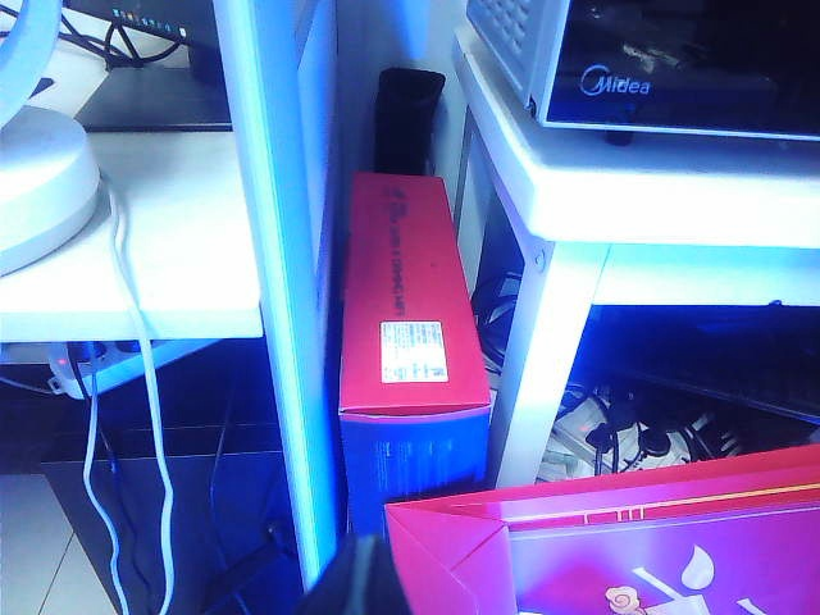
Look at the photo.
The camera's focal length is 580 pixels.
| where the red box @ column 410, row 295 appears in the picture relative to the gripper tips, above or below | Above. |
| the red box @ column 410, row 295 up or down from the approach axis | Down. |
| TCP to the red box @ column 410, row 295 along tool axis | 0.401 metres. |
